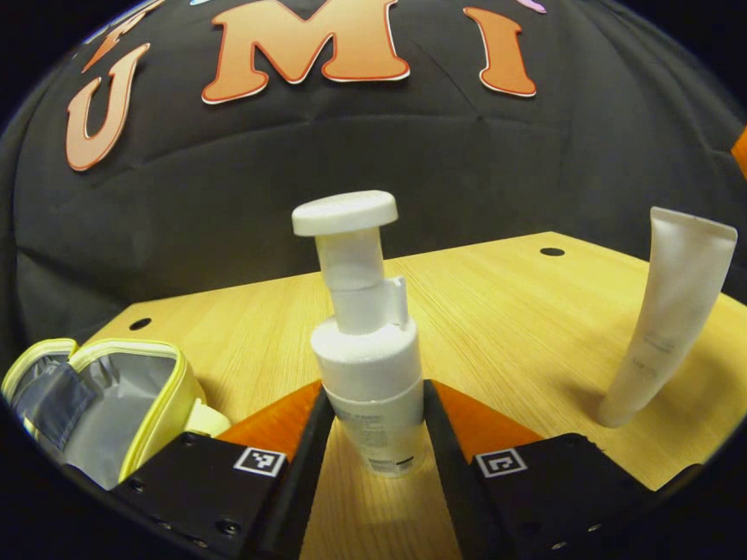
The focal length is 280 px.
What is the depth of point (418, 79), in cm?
40.0
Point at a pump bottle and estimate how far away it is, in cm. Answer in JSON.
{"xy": [367, 343], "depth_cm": 9.8}
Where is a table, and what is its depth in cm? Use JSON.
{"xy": [501, 317], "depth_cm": 30.9}
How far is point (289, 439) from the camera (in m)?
0.084
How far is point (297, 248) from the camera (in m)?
0.522
